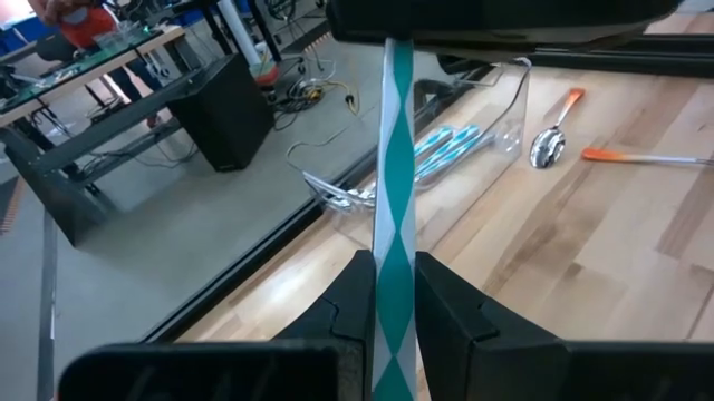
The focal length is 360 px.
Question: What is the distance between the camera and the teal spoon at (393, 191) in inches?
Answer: 4.0

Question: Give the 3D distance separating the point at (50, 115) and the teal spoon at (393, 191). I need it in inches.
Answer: 124.0

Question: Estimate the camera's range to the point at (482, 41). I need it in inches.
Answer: 4.7

